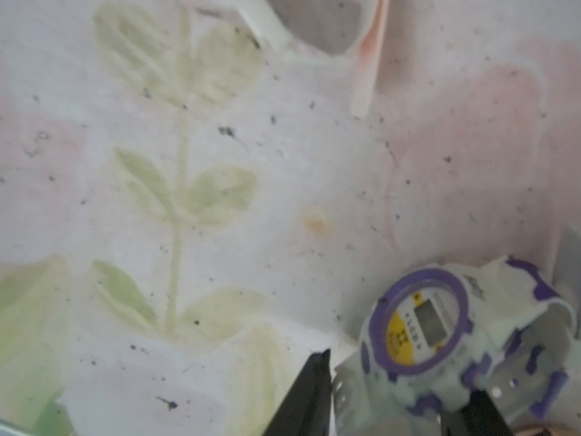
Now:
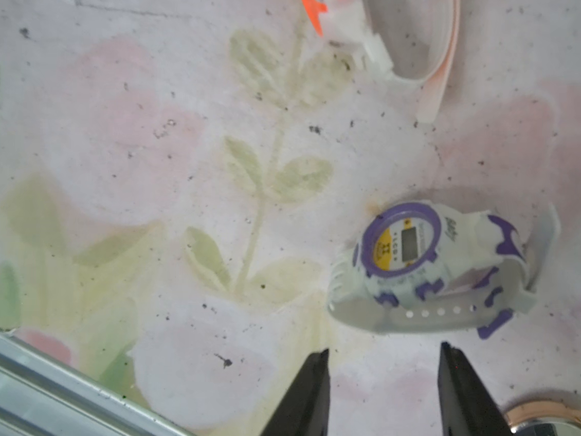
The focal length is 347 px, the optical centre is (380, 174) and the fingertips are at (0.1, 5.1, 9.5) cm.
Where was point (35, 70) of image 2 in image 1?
out of view
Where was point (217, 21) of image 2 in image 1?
out of view
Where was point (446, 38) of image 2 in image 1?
out of view
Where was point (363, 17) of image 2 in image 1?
out of view
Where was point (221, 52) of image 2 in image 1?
[86, 37]
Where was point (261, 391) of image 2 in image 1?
[216, 431]
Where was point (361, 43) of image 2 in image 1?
[234, 9]
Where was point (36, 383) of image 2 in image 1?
out of view
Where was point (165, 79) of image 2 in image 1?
[21, 80]
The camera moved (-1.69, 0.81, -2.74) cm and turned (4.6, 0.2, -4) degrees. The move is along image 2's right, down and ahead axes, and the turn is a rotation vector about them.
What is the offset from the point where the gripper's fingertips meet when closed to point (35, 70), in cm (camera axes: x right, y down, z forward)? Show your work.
Same point in image 1: out of view, so can't triangulate
Depth by eye ≈ 11.7 cm
Right of the camera ≈ -11.7 cm
Down from the camera ≈ -3.3 cm
Offset = (right, down, depth) - fingertips = (-11.7, -3.3, 11.7) - (0.1, 5.1, 9.5) = (-11.8, -8.4, 2.2) cm
Between the fingers? no
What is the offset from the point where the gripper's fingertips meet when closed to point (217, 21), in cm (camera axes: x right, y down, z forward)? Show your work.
Same point in image 1: out of view, so can't triangulate
Depth by eye ≈ 10.9 cm
Right of the camera ≈ -5.1 cm
Down from the camera ≈ -4.5 cm
Offset = (right, down, depth) - fingertips = (-5.1, -4.5, 10.9) - (0.1, 5.1, 9.5) = (-5.2, -9.6, 1.4) cm
Between the fingers? no
